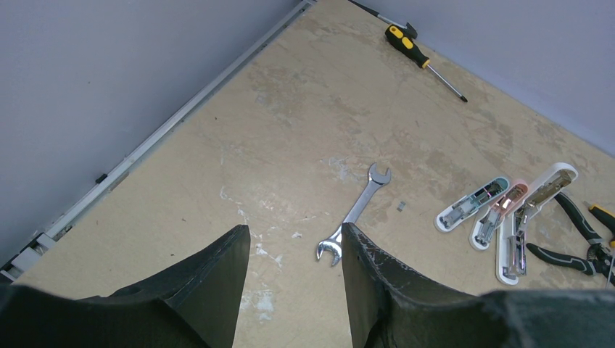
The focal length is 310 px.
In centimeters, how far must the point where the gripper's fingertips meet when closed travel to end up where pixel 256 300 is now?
24.4

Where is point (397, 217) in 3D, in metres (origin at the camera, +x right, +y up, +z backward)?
(0.120, -0.056, -0.436)

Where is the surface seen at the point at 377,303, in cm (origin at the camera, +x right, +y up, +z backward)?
(1.5, -2.9, -7.1)

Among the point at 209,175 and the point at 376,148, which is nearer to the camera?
the point at 209,175

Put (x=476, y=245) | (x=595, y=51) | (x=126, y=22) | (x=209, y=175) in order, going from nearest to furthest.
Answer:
(x=126, y=22) → (x=209, y=175) → (x=476, y=245) → (x=595, y=51)

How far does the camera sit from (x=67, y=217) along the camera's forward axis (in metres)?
0.36

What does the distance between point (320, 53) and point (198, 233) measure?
362 millimetres

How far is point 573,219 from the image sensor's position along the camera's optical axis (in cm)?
49.0

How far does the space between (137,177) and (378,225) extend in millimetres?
318

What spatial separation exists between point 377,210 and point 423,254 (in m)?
0.08

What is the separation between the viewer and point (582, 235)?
1.589 feet

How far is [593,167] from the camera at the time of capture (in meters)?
0.56

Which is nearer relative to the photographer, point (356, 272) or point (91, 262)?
point (356, 272)

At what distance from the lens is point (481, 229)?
0.44m

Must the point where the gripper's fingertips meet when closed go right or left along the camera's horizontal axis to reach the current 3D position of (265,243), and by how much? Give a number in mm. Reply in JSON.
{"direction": "left", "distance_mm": 50}

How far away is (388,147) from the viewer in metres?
0.48

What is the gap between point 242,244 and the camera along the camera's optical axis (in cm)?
13.0

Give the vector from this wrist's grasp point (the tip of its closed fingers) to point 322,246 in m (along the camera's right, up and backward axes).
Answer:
(0.021, -0.062, -0.246)

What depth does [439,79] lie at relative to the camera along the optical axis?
0.57 meters

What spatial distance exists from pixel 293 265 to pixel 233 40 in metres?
0.38

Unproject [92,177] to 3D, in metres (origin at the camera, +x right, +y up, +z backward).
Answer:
(-0.286, 0.000, -0.402)

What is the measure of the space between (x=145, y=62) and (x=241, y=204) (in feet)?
0.69

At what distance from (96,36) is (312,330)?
38.2 cm

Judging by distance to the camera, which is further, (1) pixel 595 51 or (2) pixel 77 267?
(1) pixel 595 51

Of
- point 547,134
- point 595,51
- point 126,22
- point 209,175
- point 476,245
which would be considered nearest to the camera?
point 126,22

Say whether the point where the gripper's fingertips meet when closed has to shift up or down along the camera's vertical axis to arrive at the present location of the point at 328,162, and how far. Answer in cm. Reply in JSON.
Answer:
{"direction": "up", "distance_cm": 4.5}

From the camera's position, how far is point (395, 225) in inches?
16.92
